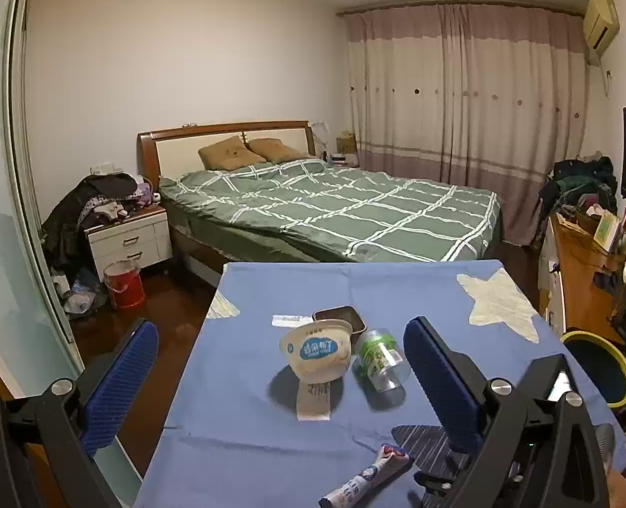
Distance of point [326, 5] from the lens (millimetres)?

2911 mm

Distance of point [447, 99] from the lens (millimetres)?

2744 mm

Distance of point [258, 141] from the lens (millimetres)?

2657 mm

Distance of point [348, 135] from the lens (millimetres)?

3622 mm

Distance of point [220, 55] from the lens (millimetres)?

2229 mm

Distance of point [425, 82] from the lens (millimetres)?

2825 mm

